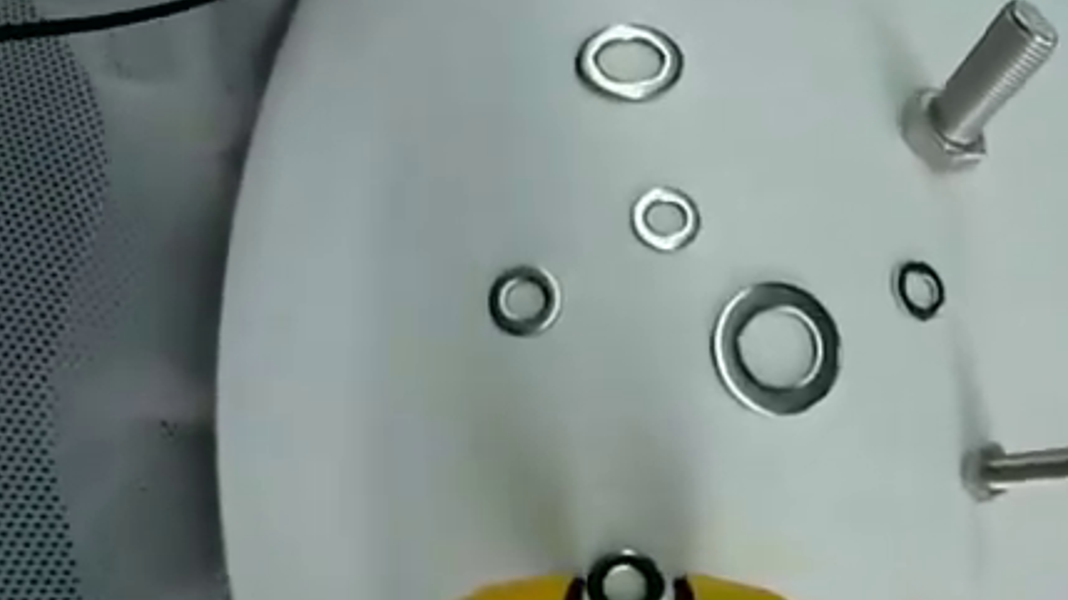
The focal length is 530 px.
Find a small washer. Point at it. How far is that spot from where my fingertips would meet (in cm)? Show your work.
Where the fingertips would meet: at (623, 590), depth ≈ 12.5 cm
Small washer: at (524, 275), depth ≈ 13.8 cm
Ahead = object depth - fingertip depth = 13.8 - 12.5 = 1.3 cm
Right of the fingertips ≈ -2.6 cm
Down from the fingertips ≈ -8.1 cm
Straight-line distance = sqrt(ahead^2 + right^2 + down^2) = sqrt(1.3^2 + (-2.6)^2 + (-8.1)^2) = 8.6 cm
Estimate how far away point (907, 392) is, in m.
0.130
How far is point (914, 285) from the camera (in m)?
0.137
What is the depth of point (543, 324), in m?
0.135
